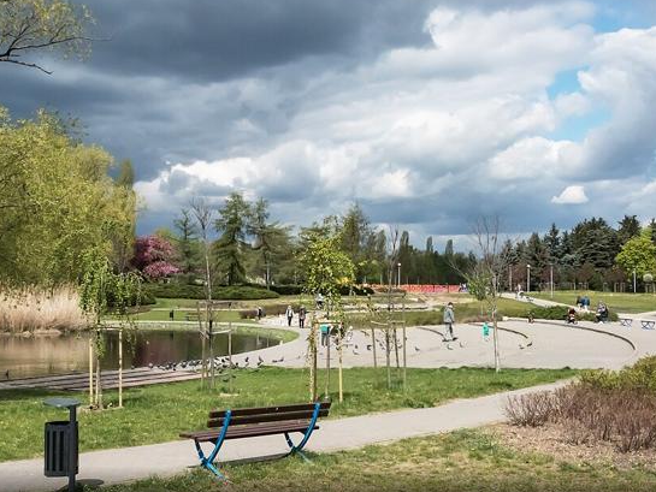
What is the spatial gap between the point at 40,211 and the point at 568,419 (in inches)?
479

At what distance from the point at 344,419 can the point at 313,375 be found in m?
1.80

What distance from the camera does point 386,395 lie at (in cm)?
1557

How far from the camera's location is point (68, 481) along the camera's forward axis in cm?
820

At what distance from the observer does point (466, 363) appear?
84.6 feet

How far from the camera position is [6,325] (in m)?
37.6

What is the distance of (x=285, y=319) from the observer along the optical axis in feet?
179

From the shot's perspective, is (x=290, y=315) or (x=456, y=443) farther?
(x=290, y=315)

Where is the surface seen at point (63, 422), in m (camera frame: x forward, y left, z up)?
(7.67, 2.48, -1.66)

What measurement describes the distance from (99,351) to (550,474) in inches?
349

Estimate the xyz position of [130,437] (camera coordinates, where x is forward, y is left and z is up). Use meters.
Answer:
(10.92, 2.62, -2.54)

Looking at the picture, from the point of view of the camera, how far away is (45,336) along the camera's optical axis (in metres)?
38.2

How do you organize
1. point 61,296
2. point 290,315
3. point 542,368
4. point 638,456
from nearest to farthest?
1. point 638,456
2. point 542,368
3. point 61,296
4. point 290,315

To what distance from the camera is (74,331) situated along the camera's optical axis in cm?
3986

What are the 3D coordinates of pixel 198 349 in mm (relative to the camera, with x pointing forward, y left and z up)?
(36570, 5765, -4590)

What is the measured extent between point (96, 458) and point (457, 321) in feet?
137

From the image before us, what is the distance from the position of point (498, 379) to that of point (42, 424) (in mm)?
10167

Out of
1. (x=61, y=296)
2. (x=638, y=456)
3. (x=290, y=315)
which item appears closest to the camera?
(x=638, y=456)

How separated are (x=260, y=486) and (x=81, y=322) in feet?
113

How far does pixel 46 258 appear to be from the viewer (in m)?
18.7

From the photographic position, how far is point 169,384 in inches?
845

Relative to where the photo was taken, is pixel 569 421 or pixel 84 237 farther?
pixel 84 237

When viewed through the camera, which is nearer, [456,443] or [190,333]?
[456,443]
